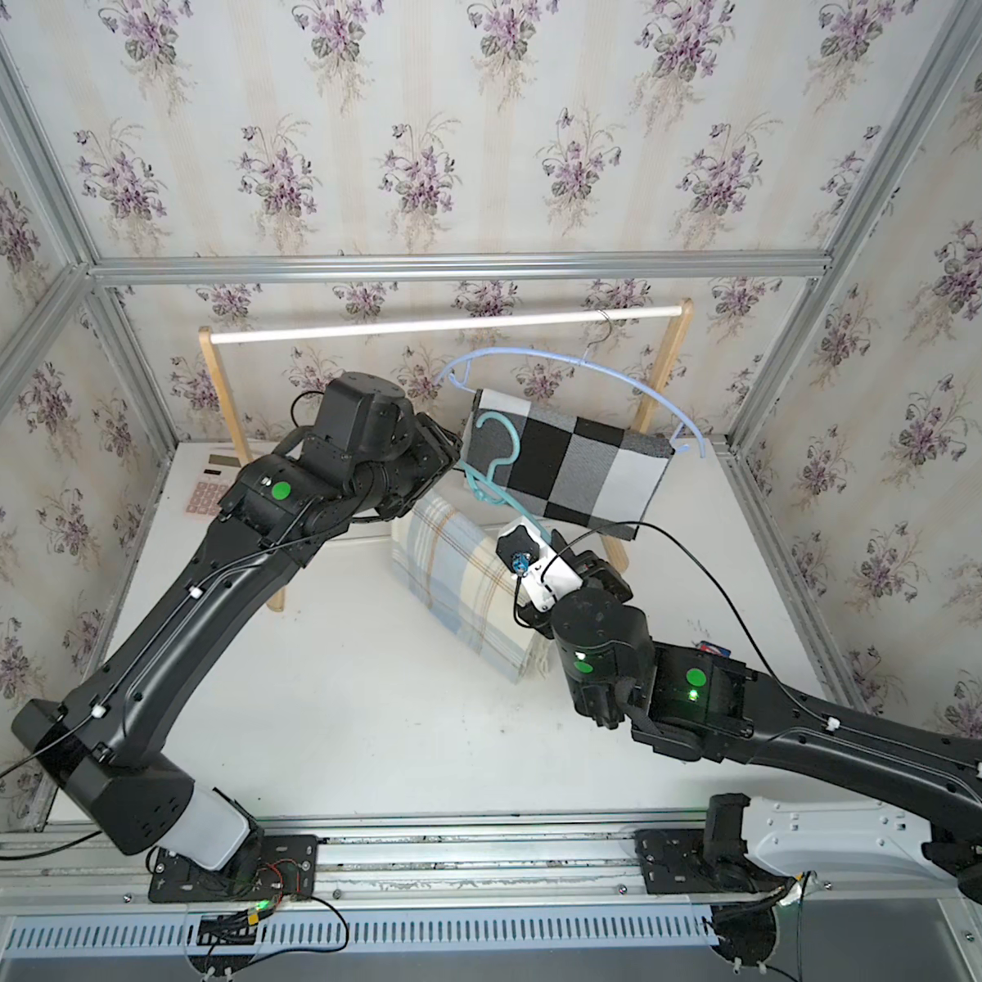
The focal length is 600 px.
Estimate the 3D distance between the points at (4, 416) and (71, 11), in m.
0.503
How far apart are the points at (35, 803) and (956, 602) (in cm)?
128.4
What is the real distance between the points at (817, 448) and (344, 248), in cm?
88.7
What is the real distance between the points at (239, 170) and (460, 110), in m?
0.332
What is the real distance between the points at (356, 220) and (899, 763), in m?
0.925
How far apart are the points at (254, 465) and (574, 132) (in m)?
0.704
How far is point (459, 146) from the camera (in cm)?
86.1
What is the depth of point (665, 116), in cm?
83.4
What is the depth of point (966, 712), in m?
0.767
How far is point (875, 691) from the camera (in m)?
0.919
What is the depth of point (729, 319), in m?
1.072
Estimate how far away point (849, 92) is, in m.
0.805
